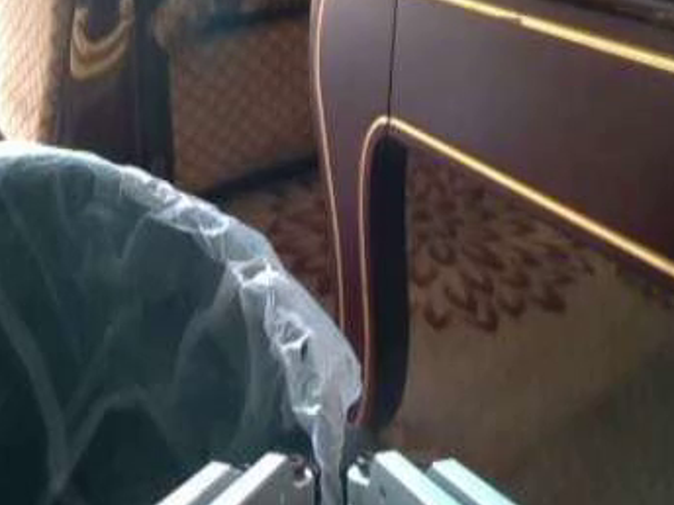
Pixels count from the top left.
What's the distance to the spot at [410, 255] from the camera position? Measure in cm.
Looks like 109.5 cm.
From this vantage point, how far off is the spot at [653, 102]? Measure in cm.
Close to 41.9 cm.
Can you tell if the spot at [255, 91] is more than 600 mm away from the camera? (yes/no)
Yes
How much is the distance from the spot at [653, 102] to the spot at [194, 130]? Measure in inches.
Close to 30.8 in.
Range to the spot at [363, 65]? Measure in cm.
I'd say 60.3 cm.
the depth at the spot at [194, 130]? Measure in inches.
The camera is 41.8 in from the spot at [194, 130].
